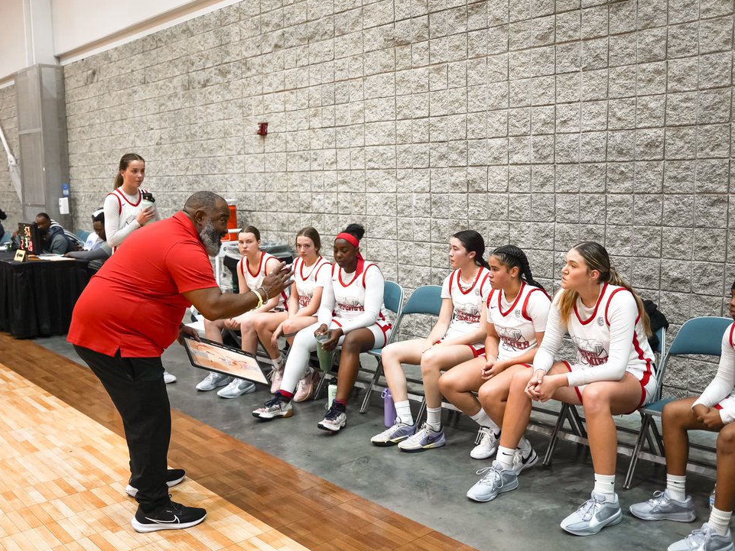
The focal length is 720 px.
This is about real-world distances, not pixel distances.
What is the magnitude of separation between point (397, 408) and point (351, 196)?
2.88 metres

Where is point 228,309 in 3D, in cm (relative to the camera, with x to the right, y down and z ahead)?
(-60, 15, 307)

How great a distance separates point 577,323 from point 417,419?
1.35 m

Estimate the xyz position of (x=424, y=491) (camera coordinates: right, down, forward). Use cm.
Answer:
(29, 108, 359)

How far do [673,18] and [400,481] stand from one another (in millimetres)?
3180

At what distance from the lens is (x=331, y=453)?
4154mm

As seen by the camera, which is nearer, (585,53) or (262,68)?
(585,53)

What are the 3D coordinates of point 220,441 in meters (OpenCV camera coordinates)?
(-0.90, 1.02, 4.43)

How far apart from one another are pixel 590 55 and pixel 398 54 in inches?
74.3

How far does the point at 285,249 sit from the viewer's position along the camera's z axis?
7127 mm

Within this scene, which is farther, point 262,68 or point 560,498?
point 262,68

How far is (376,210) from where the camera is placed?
6.49 meters

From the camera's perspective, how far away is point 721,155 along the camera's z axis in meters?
4.21

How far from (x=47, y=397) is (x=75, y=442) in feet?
3.89

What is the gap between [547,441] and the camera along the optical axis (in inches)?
167

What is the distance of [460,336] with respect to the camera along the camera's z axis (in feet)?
14.1

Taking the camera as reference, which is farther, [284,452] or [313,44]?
[313,44]

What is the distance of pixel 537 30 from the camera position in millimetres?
5029

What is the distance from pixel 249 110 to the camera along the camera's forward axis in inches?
312

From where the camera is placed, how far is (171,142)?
30.2 ft

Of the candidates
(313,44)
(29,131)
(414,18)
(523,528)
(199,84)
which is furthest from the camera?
(29,131)

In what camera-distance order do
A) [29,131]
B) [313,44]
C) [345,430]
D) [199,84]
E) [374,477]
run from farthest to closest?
[29,131], [199,84], [313,44], [345,430], [374,477]

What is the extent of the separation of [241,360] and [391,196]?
289cm
